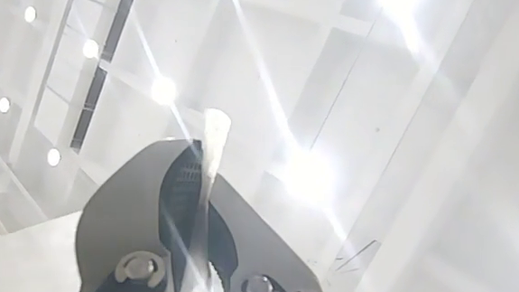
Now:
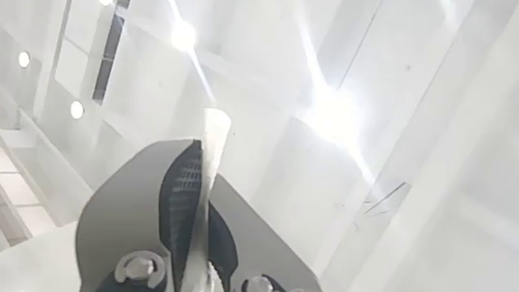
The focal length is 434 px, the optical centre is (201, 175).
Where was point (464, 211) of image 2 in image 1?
[430, 270]
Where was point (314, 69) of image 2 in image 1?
[287, 127]
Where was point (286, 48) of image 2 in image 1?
[261, 107]
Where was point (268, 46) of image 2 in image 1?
[244, 104]
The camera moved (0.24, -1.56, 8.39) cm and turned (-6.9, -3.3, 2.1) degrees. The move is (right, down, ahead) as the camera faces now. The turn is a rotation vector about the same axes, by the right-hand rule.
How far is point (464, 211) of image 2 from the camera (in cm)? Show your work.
In image 1: (430, 270)
Lens distortion: small
With the camera's turn undone = (430, 270) rotated by (6.9, 3.3, -2.1) degrees = (461, 210)
Parallax in x = 461 - 464 = -3 px, too small to triangulate
Estimated depth: about 533.6 cm
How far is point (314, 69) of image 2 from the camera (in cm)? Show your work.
In image 1: (287, 127)
Lens distortion: small
With the camera's turn undone = (287, 127) rotated by (6.9, 3.3, -2.1) degrees = (313, 68)
Parallax in x = 313 - 314 = -1 px, too small to triangulate
Estimated depth: about 626.6 cm
